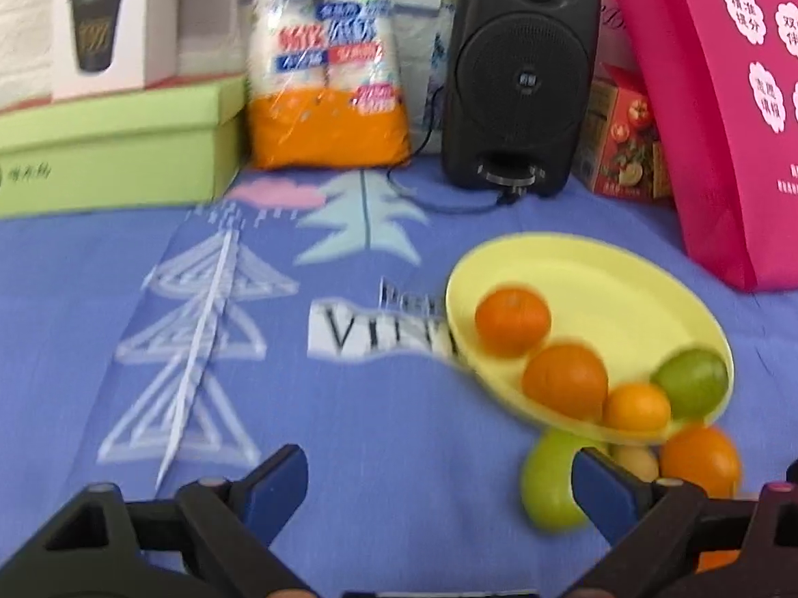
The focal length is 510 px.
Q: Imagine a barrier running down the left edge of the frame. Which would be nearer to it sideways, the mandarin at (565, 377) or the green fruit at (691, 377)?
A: the mandarin
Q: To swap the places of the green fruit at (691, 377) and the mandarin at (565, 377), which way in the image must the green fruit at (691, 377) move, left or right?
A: left
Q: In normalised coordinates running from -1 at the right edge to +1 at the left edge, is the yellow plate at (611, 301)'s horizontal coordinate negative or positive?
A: negative
